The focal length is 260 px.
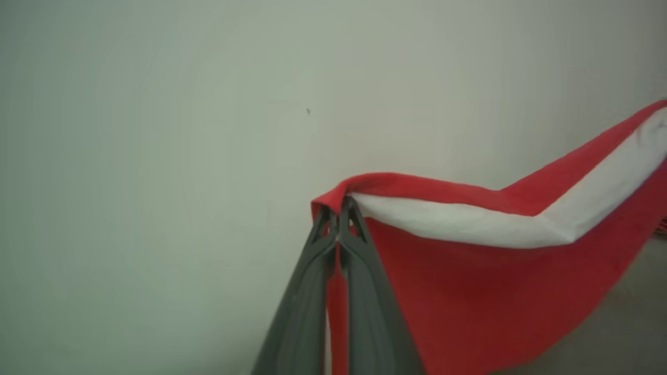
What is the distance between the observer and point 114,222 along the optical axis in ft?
0.911

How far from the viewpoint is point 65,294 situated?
265 mm

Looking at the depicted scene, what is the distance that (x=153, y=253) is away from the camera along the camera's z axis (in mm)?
299

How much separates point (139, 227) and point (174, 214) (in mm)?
39

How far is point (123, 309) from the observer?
0.956 ft

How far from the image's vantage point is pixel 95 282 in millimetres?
275

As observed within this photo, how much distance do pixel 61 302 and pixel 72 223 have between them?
0.296 ft

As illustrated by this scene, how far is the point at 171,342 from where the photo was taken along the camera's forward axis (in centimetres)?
32.4

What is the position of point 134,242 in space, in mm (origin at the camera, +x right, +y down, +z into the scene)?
(-228, 51, 287)

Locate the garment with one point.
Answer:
[469,280]

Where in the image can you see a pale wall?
[156,130]

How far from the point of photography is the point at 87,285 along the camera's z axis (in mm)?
272

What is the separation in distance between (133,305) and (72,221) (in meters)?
0.118

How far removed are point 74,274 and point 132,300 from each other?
0.216 ft

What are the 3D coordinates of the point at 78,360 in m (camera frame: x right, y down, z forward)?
(-0.300, 0.193, 0.280)

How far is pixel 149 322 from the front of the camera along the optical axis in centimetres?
30.7
